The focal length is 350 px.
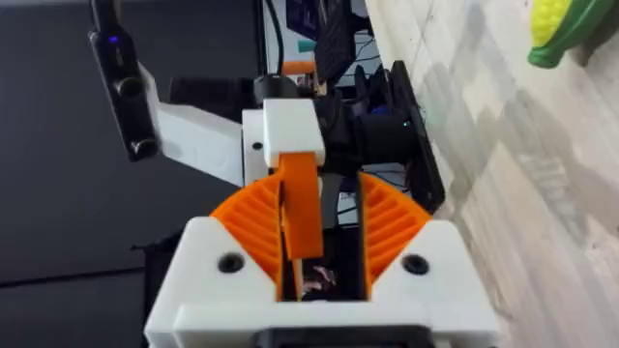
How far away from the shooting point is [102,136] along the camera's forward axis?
8.020 feet

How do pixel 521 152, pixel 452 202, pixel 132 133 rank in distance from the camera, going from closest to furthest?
pixel 521 152 → pixel 132 133 → pixel 452 202

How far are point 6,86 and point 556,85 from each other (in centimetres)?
332.8

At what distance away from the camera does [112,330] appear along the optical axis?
81.60 inches

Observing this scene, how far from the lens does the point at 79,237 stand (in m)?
2.265

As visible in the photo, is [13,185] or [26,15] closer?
[13,185]

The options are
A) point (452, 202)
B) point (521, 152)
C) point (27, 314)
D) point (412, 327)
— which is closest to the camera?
point (412, 327)

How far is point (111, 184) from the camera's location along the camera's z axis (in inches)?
92.86

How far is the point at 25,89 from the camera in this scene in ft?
8.265

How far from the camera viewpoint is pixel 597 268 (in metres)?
0.192

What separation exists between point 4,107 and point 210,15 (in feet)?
5.348

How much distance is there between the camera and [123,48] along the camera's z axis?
11.11 inches

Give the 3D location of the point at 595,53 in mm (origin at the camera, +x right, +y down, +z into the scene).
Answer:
(145, -59, 181)

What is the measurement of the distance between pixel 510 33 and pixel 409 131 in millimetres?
178

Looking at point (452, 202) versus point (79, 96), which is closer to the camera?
point (452, 202)

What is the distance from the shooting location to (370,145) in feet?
1.358

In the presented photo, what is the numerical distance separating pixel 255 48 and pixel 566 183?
9.526ft

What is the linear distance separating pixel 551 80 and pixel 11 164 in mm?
3067

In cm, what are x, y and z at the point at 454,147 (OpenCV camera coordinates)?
(13.5, -2.1, 34.1)

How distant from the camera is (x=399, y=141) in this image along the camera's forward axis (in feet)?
1.357

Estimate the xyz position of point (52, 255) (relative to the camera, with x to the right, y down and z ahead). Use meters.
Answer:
(-1.650, 0.549, 2.232)

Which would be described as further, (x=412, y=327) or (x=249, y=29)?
(x=249, y=29)

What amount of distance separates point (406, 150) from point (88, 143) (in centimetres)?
261.1
